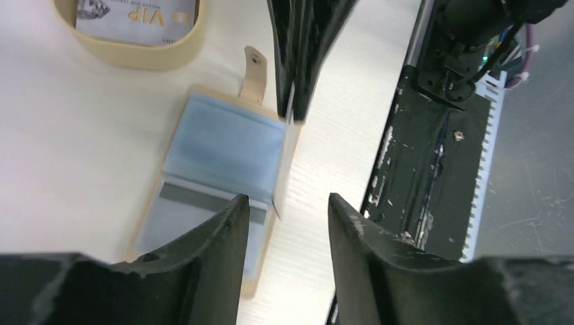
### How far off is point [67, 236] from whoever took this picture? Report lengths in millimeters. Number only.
212

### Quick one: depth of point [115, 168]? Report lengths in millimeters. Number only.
228

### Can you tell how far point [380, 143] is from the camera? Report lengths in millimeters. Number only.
294

